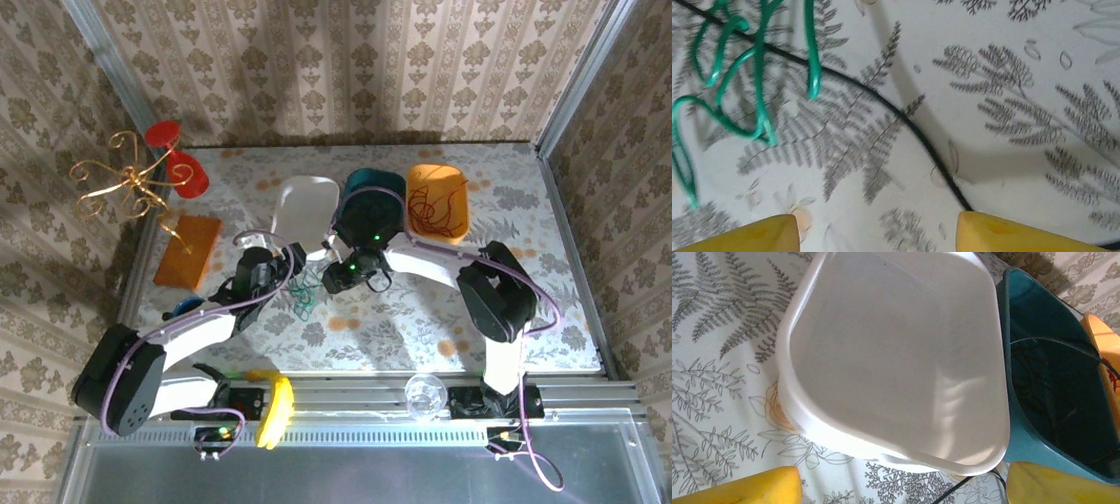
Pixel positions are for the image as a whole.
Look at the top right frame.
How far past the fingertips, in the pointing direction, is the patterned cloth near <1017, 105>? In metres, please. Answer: The patterned cloth near <1017, 105> is 0.039 metres ahead.
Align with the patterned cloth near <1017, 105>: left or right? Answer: Right, judging by the image.
